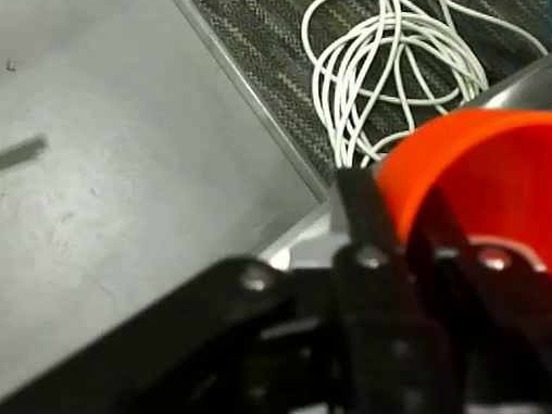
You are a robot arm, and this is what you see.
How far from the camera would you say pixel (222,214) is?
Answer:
approximately 1.139 m
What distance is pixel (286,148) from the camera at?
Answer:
approximately 1.187 m
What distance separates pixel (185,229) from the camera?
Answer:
approximately 1.117 m
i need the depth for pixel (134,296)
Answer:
approximately 1.075 m
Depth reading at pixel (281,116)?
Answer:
approximately 1.193 m
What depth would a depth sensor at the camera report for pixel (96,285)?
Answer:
approximately 1.060 m
